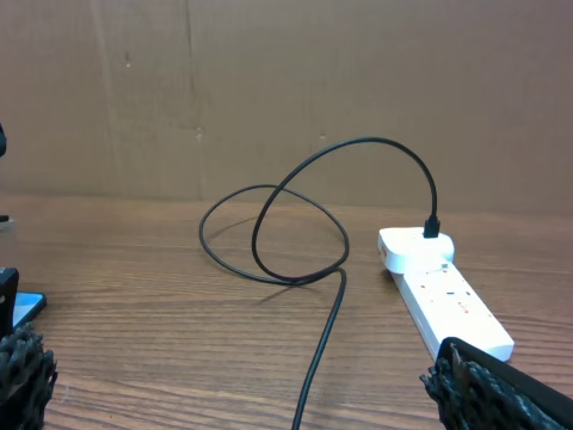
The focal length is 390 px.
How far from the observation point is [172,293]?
0.414 m

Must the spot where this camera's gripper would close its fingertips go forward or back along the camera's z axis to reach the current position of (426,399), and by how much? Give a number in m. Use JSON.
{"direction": "forward", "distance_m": 0.214}

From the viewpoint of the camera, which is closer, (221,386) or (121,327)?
(221,386)

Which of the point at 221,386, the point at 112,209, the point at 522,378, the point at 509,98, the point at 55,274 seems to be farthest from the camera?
the point at 112,209

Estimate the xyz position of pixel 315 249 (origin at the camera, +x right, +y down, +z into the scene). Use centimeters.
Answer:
(3.6, 4.4, 50.9)

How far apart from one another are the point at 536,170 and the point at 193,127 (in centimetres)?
51.2

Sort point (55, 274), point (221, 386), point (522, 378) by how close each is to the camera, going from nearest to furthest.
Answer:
1. point (522, 378)
2. point (221, 386)
3. point (55, 274)

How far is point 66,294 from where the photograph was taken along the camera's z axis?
404mm

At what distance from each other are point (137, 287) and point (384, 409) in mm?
277

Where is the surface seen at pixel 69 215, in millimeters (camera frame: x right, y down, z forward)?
(-343, 1, 581)

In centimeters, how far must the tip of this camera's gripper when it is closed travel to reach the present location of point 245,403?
23.0

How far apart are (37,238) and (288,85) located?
1.378 feet

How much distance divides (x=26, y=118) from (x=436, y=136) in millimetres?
654

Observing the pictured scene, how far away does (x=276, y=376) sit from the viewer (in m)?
0.320

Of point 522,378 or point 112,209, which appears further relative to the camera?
point 112,209

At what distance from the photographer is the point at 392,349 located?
0.355 meters

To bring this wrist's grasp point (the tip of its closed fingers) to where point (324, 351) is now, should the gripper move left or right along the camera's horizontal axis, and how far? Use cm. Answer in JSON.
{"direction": "right", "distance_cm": 4.2}

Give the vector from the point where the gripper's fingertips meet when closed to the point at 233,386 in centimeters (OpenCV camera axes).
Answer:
(-3.3, 10.3, 21.4)

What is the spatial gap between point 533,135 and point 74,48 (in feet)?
2.234

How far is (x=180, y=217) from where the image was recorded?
0.580m

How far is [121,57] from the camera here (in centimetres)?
55.8

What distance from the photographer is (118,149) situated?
62.0 centimetres

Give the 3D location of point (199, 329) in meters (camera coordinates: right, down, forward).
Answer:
(-0.084, 0.110, 0.366)

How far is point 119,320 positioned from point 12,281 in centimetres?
10.5

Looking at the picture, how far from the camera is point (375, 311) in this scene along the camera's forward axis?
0.401 metres

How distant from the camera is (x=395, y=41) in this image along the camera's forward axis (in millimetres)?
531

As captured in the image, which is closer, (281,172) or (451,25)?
(451,25)
